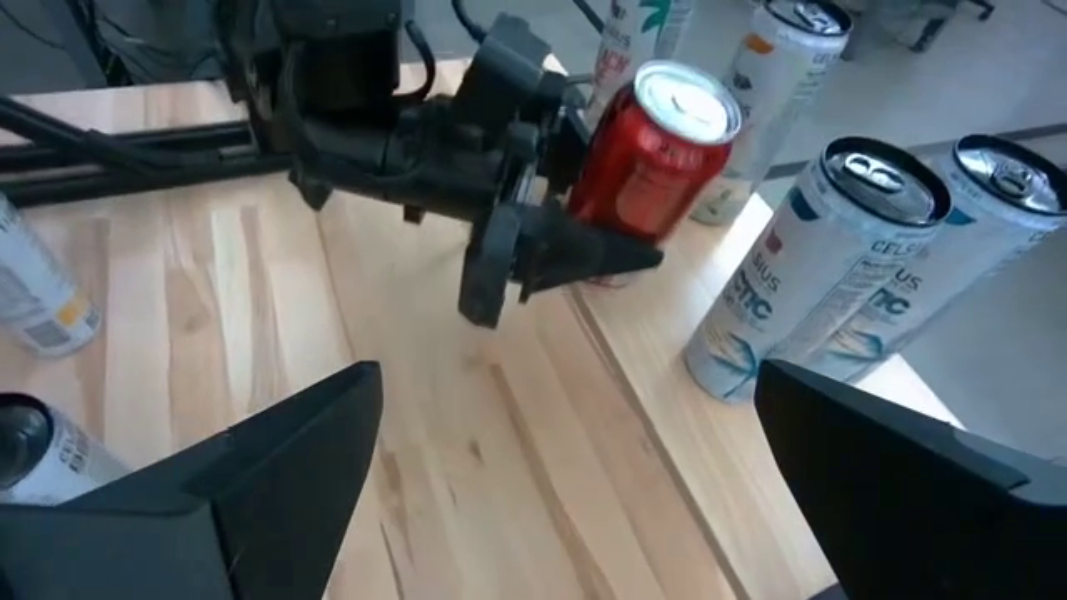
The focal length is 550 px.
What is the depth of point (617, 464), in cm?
44.9
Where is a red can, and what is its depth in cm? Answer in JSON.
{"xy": [669, 127], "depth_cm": 25.2}
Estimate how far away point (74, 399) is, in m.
0.416
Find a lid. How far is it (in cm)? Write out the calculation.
Pixel: (684, 99)
Opposite edges: (635, 76), (739, 129)
Size in pixels = √((739 − 635)² + (129 − 76)²) = 117 px
Physical size ≈ 5.9 cm
Depth = focal length × physical size / size in pixels = 550 × 5.9 / 117 = 27.7 cm
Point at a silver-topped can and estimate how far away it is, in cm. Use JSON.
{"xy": [861, 214], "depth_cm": 21.2}
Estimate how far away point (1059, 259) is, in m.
2.048
